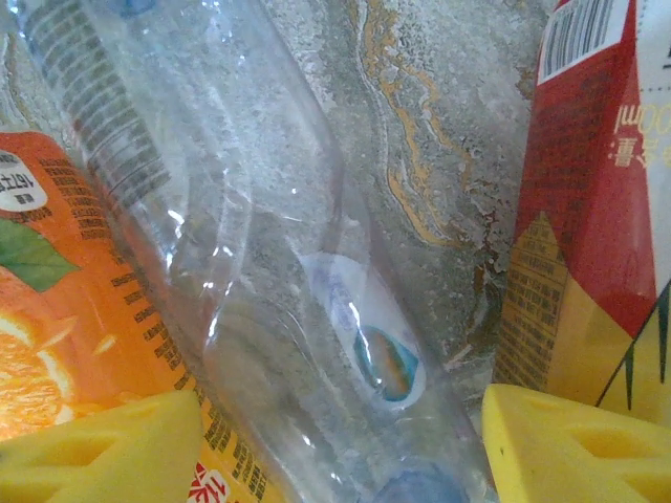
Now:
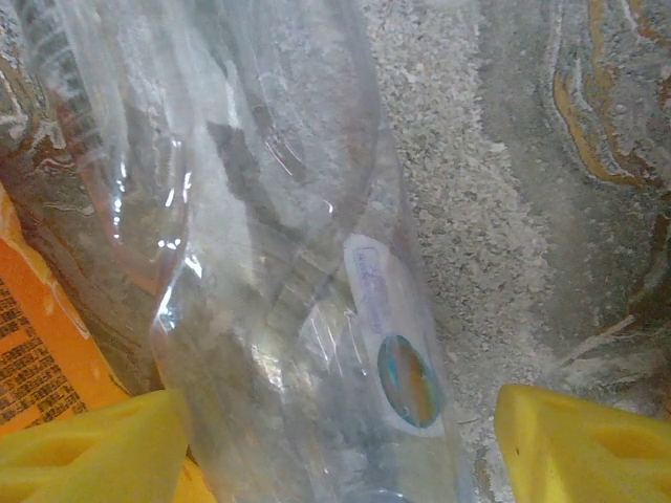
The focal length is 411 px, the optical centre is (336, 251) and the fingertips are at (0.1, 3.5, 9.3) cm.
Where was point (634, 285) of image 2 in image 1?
[467, 321]
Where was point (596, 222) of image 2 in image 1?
[432, 275]
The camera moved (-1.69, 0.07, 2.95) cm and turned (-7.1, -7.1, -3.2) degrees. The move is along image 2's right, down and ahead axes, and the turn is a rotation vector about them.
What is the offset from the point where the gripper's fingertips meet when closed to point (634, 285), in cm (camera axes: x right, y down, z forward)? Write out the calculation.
Same point in image 1: (467, 321)
Lens distortion: small
With the camera's turn undone = (467, 321) rotated by (7.1, 7.1, 3.2) degrees = (520, 280)
Disparity in x = 520 − 634 = -114 px
Pixels from centre = 520 − 336 = 184 px
Depth = (focal length × move right − pixels from centre × move ahead) / disparity = (411 × (-1.69) − 184 × 2.95) / (-114) = (-694.59 − 542.8) / (-114) = -1237.39 / (-114) = 10.9 cm
Right of the camera = (x − centre x) × depth / focal length = (634 − 336) × 10.9 / 411 = 7.9 cm
Down from the camera = (y − centre y) × depth / focal length = (285 − 251) × 10.9 / 411 = 0.9 cm
Offset = (right, down, depth) − fingertips = (7.9, 0.9, 10.9) − (0.1, 3.5, 9.3) = (7.8, -2.6, 1.6) cm
Between the fingers? no
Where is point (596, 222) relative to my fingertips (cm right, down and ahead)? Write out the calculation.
Same point in image 1: (432, 275)
Lens distortion: small
With the camera's turn undone = (432, 275) rotated by (7.1, 7.1, 3.2) degrees = (487, 231)
Disparity in x = 487 − 596 = -109 px
Pixels from centre = 487 − 336 = 151 px
Depth = (focal length × move right − pixels from centre × move ahead) / disparity = (411 × (-1.69) − 151 × 2.95) / (-109) = (-694.59 − 445.45) / (-109) = -1140.04 / (-109) = 10.5 cm
Right of the camera = (x − centre x) × depth / focal length = (596 − 336) × 10.5 / 411 = 6.6 cm
Down from the camera = (y − centre y) × depth / focal length = (222 − 251) × 10.5 / 411 = -0.7 cm
Offset = (right, down, depth) − fingertips = (6.6, -0.7, 10.5) − (0.1, 3.5, 9.3) = (6.5, -4.2, 1.2) cm
Between the fingers? no
